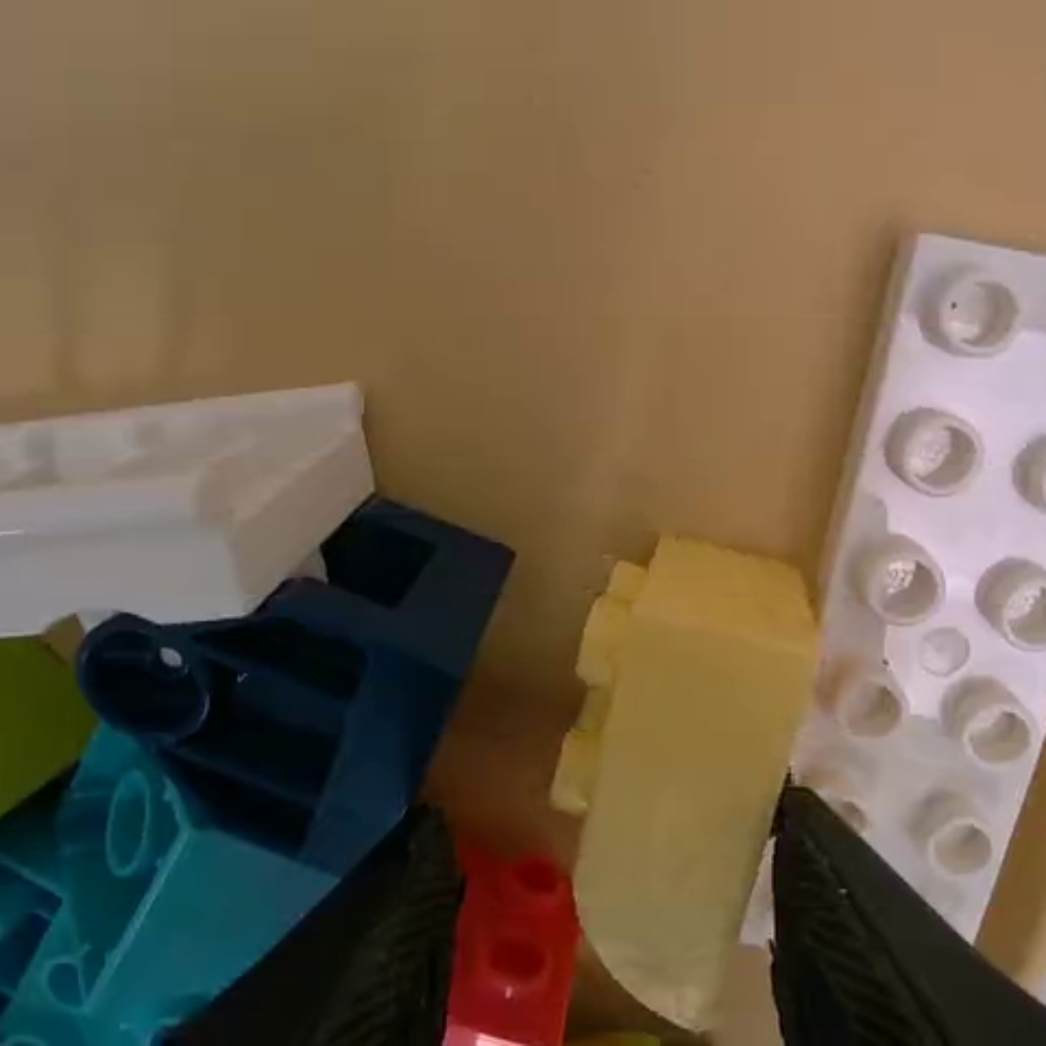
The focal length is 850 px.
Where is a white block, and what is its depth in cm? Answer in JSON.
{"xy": [990, 513], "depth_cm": 10.4}
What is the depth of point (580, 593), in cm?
11.9
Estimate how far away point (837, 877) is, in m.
0.072
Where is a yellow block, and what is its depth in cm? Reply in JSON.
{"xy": [704, 733], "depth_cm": 9.1}
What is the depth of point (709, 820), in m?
0.093
